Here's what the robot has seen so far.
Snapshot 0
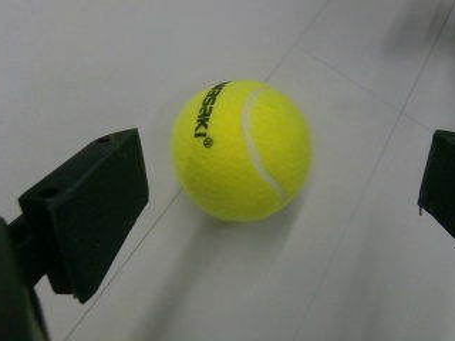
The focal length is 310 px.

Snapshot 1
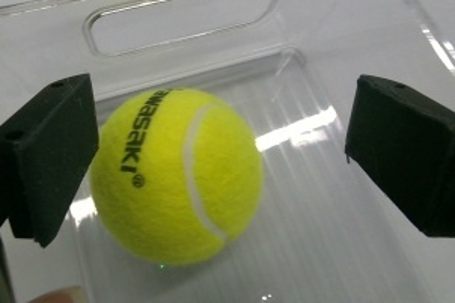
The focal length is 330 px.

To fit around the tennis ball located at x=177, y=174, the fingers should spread 6.2 cm.
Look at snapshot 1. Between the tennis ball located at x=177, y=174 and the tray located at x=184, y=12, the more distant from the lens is the tray.
